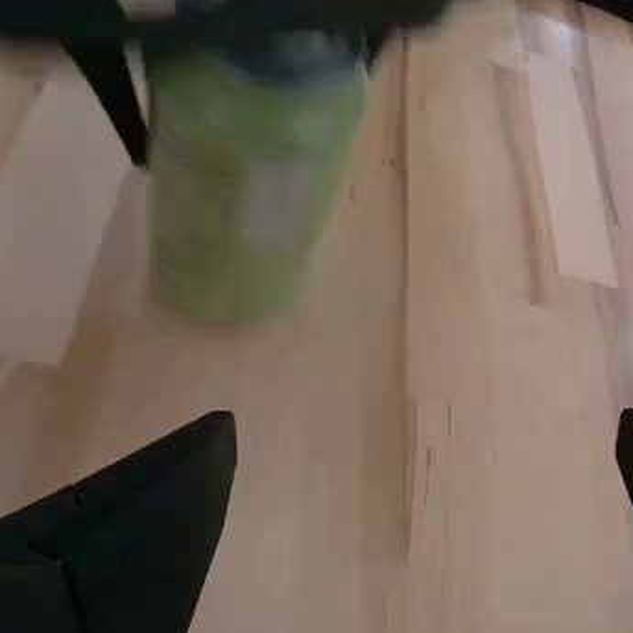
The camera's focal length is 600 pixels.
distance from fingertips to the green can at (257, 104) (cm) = 9.7
